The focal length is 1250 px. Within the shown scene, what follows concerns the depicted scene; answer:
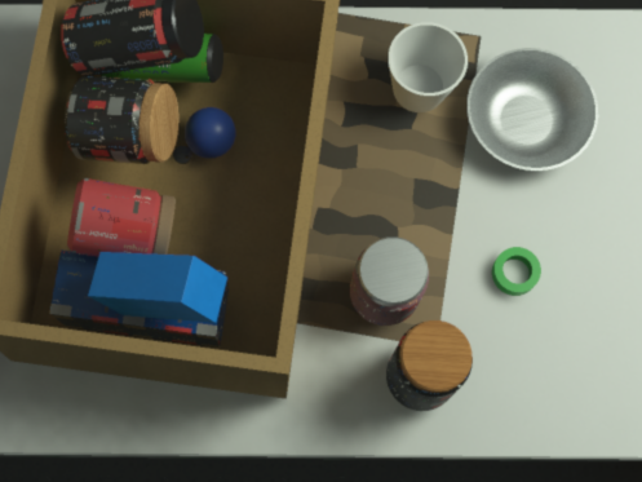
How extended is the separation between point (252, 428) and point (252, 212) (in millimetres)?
238

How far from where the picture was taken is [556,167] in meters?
1.377

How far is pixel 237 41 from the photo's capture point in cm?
140.4

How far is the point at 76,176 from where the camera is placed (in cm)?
139.2

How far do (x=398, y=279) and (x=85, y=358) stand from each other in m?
0.325

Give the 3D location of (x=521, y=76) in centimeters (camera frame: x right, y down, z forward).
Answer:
(22.9, -18.8, 143.5)

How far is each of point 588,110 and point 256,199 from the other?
38.6 centimetres

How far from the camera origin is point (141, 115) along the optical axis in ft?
4.063

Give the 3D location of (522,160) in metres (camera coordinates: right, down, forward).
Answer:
(0.225, -0.090, 1.405)

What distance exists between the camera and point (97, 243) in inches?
47.97

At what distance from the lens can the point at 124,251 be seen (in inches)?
48.28

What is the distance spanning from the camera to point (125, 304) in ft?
3.942

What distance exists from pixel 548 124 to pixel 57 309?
589 mm

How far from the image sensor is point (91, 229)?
1.210 m

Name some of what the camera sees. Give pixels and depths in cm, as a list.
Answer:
- jar [132, 31]: 122.2 cm
- cup [425, 65]: 144.0 cm
- ball [209, 132]: 135.3 cm
